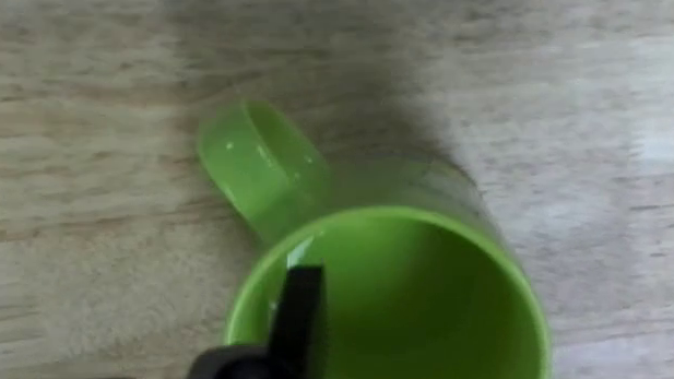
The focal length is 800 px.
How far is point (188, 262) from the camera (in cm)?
29.9
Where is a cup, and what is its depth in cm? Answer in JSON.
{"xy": [437, 351], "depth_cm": 27.9}
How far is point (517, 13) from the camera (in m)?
0.279
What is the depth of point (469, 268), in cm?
28.0
